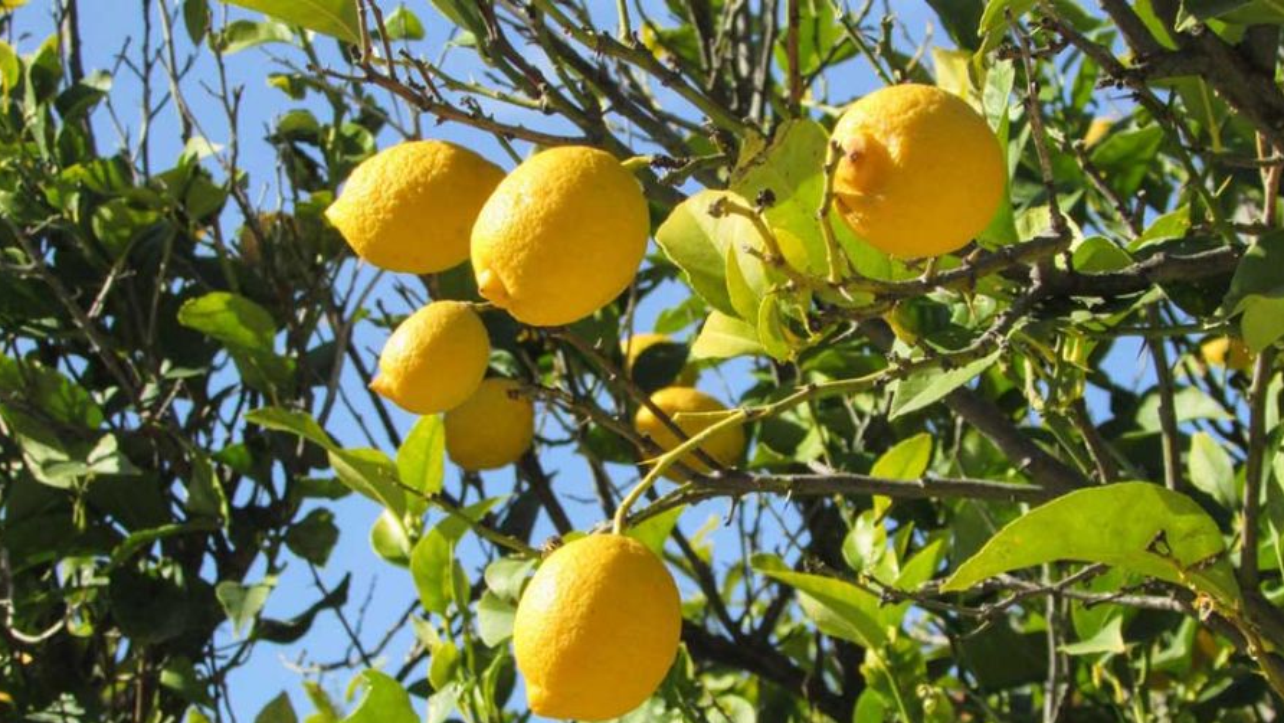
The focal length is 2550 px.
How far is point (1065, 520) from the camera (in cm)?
96.4
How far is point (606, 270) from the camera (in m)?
0.98
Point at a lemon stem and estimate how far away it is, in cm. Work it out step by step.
Location: (672, 461)
Edge pixels: (613, 527), (742, 409)
Apparent size = sqrt((742 - 613)**2 + (527 - 409)**2) = 175 px
Physical size ~ 7.0 cm
Depth = focal length * physical size / apparent size = 2550 * 7.0 / 175 = 102.0 cm
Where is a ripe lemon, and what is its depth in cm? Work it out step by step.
Location: (596, 630)
Edge pixels: (557, 717), (634, 539)
Apparent size = sqrt((634 - 557)**2 + (717 - 539)**2) = 194 px
Physical size ~ 7.5 cm
Depth = focal length * physical size / apparent size = 2550 * 7.5 / 194 = 98.6 cm
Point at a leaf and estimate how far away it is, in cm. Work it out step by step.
Location: (1111, 537)
Edge pixels: (943, 585), (1224, 540)
Apparent size = sqrt((1224 - 943)**2 + (585 - 540)**2) = 285 px
Physical size ~ 11.0 cm
Depth = focal length * physical size / apparent size = 2550 * 11.0 / 285 = 98.4 cm
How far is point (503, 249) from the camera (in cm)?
98.0
